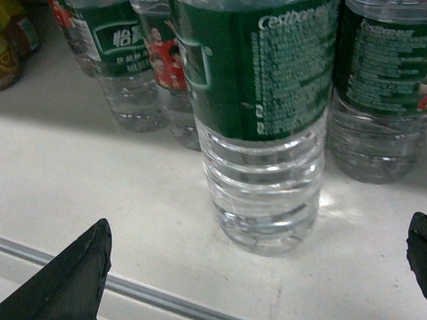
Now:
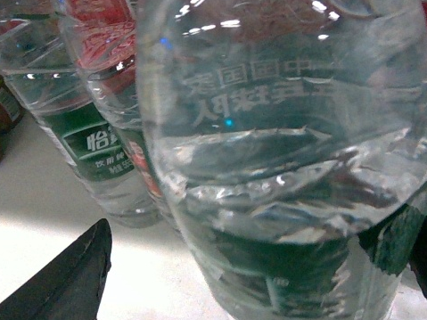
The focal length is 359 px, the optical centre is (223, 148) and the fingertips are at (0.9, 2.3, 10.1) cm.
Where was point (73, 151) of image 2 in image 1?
[100, 45]
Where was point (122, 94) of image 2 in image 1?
out of view
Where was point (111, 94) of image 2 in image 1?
out of view
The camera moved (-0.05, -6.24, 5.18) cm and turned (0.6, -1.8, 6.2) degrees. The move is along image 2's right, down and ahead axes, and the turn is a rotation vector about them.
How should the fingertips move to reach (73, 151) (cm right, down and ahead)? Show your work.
Same point in image 1: (100, 45)
Lens distortion: small
Corrected for the turn = (100, 45) rotated by (-0.6, 1.8, -6.2) degrees = (103, 63)
Shift in y = 63 - 151 = -88 px
Pixels from centre = 63 - 148 = -85 px
Depth = (focal length * move down - pixels from centre * move ahead) / shift = (359 * (-6.24) - (-85) * 5.18) / (-88) = (-2240.16 - (-440.3)) / (-88) = -1799.86 / (-88) = 20.5 cm
Right of the camera = (x - centre x) * depth / focal length = (73 - 223) * 20.5 / 359 = -8.6 cm
Down from the camera = (y - centre y) * depth / focal length = (151 - 148) * 20.5 / 359 = 0.2 cm
From the fingertips = (right, down, depth) - fingertips = (-8.6, 0.2, 20.5) - (0.9, 2.3, 10.1) = (-9.5, -2.1, 10.4) cm
Between the fingers? no
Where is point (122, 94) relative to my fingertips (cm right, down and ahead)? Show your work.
Same point in image 1: out of view, so can't triangulate
Depth by eye ~ 14.6 cm
Right of the camera = (x - centre x) * depth / focal length = (122 - 223) * 14.6 / 359 = -4.1 cm
Down from the camera = (y - centre y) * depth / focal length = (94 - 148) * 14.6 / 359 = -2.2 cm
From the fingertips = (right, down, depth) - fingertips = (-4.1, -2.2, 14.6) - (0.9, 2.3, 10.1) = (-5.0, -4.5, 4.5) cm
Between the fingers? no
